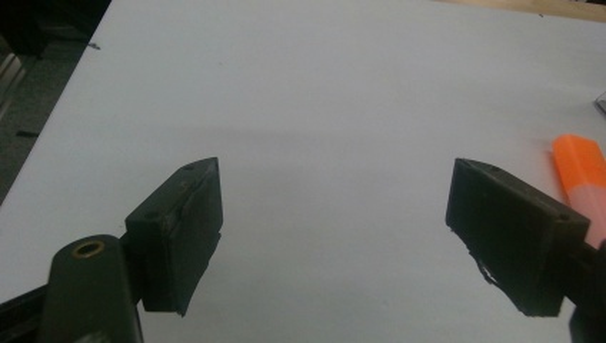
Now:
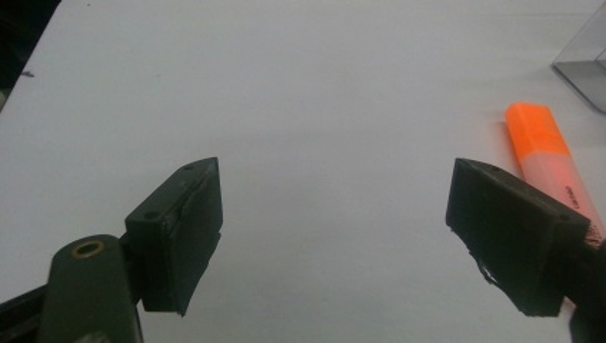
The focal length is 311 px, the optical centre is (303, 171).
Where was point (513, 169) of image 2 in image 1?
[558, 198]
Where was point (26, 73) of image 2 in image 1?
[92, 45]
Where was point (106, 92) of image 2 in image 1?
[169, 72]
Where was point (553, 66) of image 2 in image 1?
[596, 103]
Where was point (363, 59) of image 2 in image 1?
[415, 73]
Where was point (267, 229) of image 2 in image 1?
[326, 227]
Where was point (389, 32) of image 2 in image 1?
[439, 50]
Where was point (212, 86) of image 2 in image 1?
[271, 80]
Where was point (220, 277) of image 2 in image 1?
[281, 269]
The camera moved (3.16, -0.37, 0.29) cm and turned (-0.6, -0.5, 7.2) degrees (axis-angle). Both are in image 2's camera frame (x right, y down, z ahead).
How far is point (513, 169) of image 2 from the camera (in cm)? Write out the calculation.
Match in image 1: (558, 198)
Lens distortion: small
With the camera's turn undone = (558, 198) rotated by (0.6, 0.5, -7.2) degrees = (564, 162)
Disparity in x = 564 - 513 = 51 px
Pixels from centre = 564 - 303 = 261 px
Depth = (focal length * move right - pixels from centre * move ahead) / disparity = (311 * 3.16 - 261 * 0.29) / 51 = (982.76 - 75.69) / 51 = 907.07 / 51 = 17.8 cm
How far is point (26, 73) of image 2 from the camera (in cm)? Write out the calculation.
Match in image 1: (92, 45)
Lens distortion: small
With the camera's turn undone = (92, 45) rotated by (0.6, 0.5, -7.2) degrees = (81, 69)
Disparity in x = 81 - 26 = 55 px
Pixels from centre = 81 - 303 = -222 px
Depth = (focal length * move right - pixels from centre * move ahead) / disparity = (311 * 3.16 - (-222) * 0.29) / 55 = (982.76 - (-64.38)) / 55 = 1047.14 / 55 = 19.0 cm
